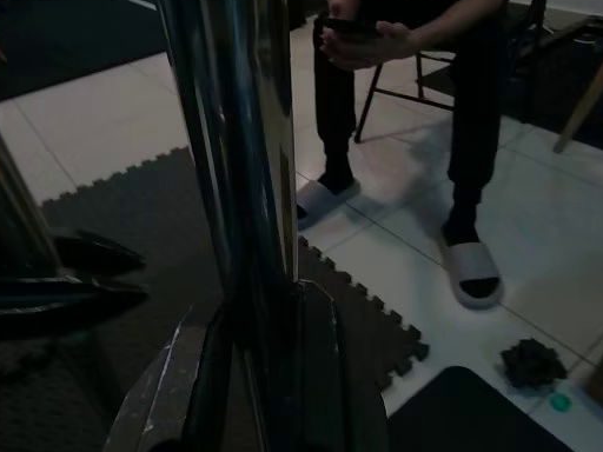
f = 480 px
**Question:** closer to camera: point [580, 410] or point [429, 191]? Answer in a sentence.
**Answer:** It looks like point [580, 410] is nearer.

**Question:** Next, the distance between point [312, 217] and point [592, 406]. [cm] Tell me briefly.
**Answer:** Around 67.3 centimetres.

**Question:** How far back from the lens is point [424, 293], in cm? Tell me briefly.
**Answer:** 95.1 centimetres or so.

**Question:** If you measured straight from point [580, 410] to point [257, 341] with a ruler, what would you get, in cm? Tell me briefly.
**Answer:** approx 82.9 centimetres

